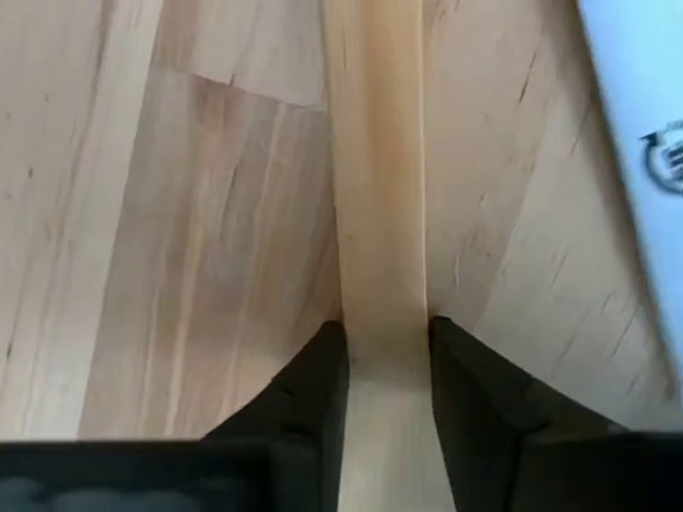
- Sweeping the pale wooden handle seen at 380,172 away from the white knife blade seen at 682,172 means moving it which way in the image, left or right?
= left
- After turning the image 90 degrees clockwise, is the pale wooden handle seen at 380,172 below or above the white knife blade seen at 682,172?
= above
